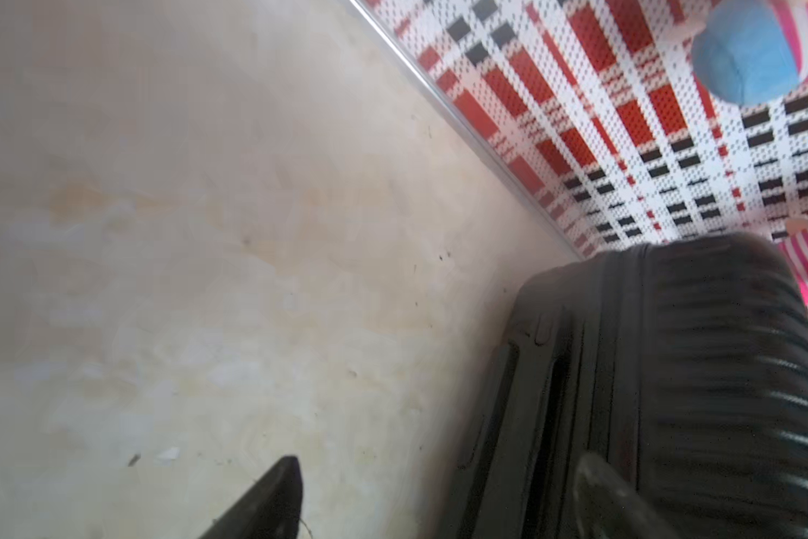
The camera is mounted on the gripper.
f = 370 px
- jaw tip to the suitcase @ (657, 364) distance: 19.9 cm
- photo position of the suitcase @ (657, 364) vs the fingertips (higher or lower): higher
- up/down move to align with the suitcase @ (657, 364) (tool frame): down 7.0 cm
